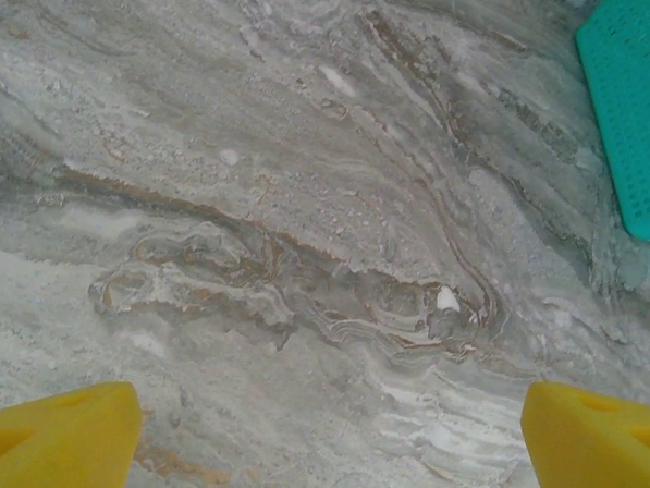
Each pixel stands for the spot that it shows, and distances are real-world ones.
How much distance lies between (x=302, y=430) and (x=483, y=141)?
0.292m

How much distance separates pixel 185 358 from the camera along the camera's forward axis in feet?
0.690

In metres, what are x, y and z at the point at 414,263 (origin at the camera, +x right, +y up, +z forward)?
(0.063, -0.013, 0.301)

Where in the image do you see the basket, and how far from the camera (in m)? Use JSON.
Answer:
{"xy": [629, 105], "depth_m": 0.455}

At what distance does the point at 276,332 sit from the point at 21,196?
14.0 centimetres

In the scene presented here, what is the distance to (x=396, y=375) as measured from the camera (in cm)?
26.6

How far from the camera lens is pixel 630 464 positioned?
0.203 ft

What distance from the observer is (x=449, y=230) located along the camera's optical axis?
1.075ft

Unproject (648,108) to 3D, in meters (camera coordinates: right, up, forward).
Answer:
(0.333, 0.139, 0.436)

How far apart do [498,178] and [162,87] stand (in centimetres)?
28.2

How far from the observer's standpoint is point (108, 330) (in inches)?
7.77

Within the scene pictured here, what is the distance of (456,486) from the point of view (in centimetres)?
26.3

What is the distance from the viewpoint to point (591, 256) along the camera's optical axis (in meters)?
0.414

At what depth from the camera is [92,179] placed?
0.700 feet

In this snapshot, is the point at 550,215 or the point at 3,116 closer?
the point at 3,116

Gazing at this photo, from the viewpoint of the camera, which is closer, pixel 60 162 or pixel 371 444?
pixel 60 162

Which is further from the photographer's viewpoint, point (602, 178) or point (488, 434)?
point (602, 178)

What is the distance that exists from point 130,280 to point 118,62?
0.125m
